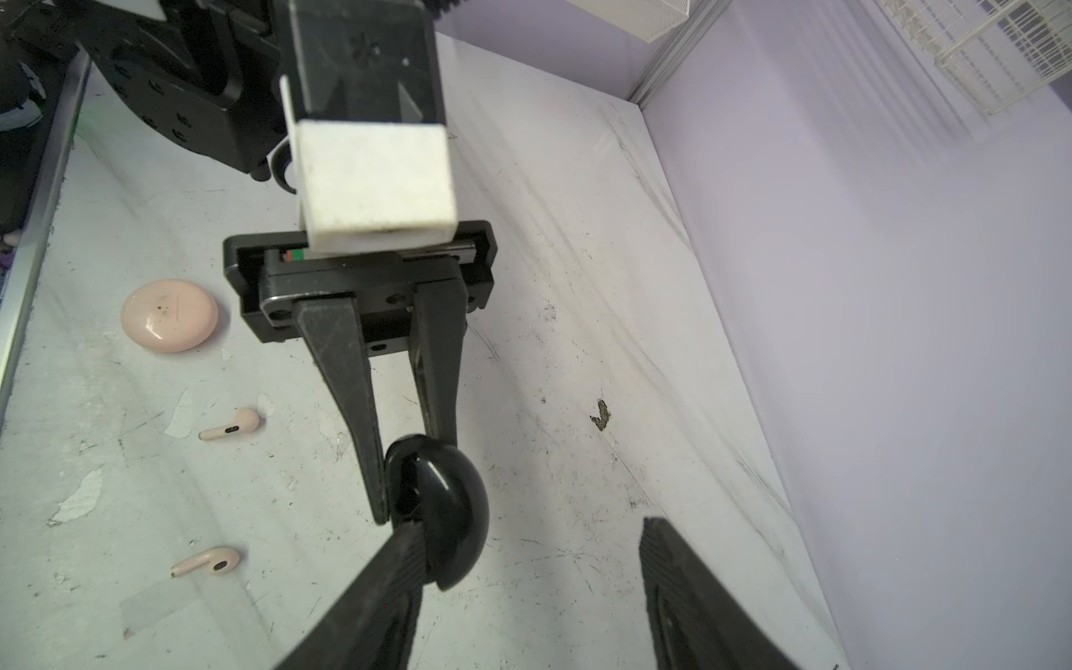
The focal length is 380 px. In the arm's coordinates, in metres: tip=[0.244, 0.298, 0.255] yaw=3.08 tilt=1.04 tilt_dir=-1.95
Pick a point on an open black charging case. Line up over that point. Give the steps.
Open black charging case: at (449, 510)
Going straight down, the gripper lands at: (475, 542)
Gap right in the picture ≈ -0.010 m
Gap up in the picture ≈ 0.009 m
Picture right, in the arm's axes = (cos(yaw), sin(yaw)) = (cos(3.08), sin(3.08)) = (-0.998, 0.062)
Picture up, in the arm's axes = (-sin(yaw), cos(yaw)) = (-0.062, -0.998)
Move = gap right · picture right + gap up · picture up = -0.010 · (-0.998, 0.062) + 0.009 · (-0.062, -0.998) = (0.009, -0.010) m
Goal = tip + move = (0.244, 0.298) + (0.009, -0.010) = (0.253, 0.288) m
Length of the move = √(0.009² + (-0.010)²) = 0.013 m
Lined up already (within 0.02 m)? 0.013 < 0.02, so yes
